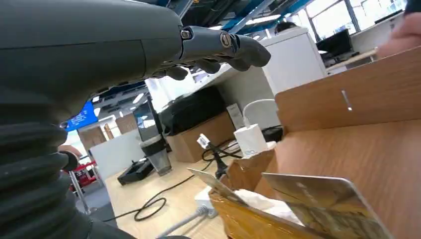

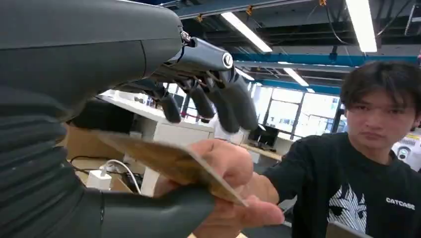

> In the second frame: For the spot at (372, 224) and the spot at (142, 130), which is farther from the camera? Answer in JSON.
{"value": "spot at (142, 130)"}
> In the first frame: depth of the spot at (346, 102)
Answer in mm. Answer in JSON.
{"value_mm": 230}
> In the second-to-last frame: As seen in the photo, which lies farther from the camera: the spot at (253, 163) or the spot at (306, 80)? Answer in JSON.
{"value": "spot at (306, 80)"}
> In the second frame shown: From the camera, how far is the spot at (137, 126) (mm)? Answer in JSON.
{"value_mm": 898}
